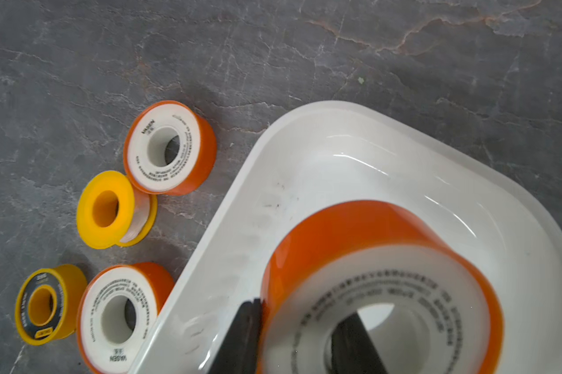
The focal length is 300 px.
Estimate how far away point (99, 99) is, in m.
0.296
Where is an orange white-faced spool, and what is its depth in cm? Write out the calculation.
Pixel: (166, 122)
Endpoints: (128, 132), (211, 168)
Apparent size = √((211 - 128)² + (168 - 132)²) = 90 px
Physical size ≈ 7.6 cm
Depth = focal length · physical size / apparent size = 300 · 7.6 / 90 = 25.3 cm
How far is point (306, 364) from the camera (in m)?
0.079
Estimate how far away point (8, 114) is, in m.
0.326
